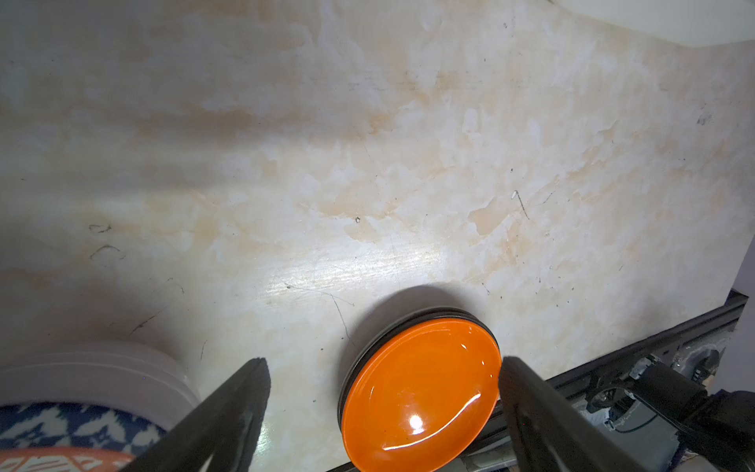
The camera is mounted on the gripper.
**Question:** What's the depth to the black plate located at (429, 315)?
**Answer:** 21.2 centimeters

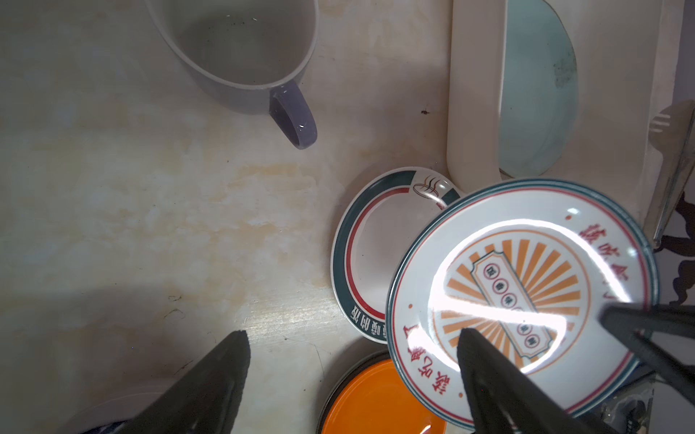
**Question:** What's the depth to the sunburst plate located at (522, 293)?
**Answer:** 18.0 centimeters

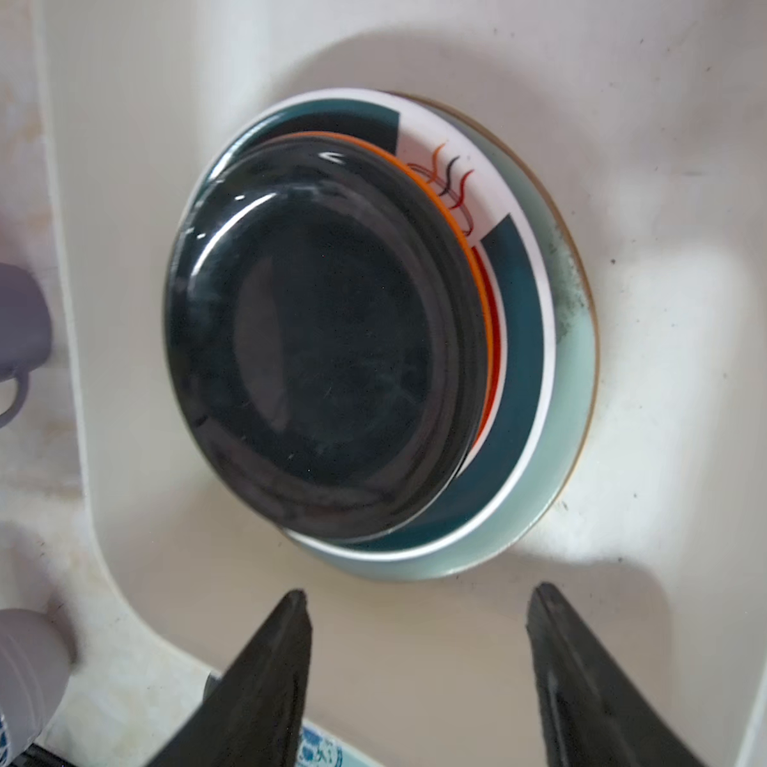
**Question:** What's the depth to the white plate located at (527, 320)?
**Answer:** 14.9 centimeters

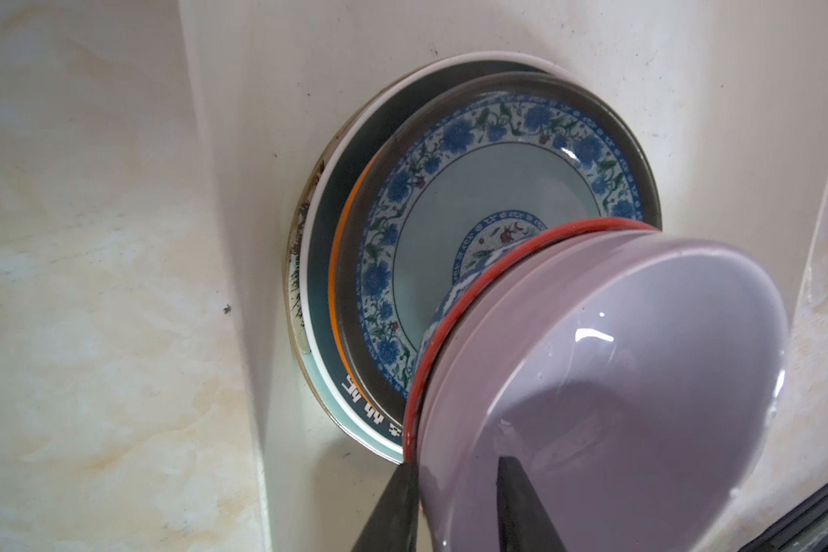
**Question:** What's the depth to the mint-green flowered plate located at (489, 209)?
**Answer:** 14.8 centimeters

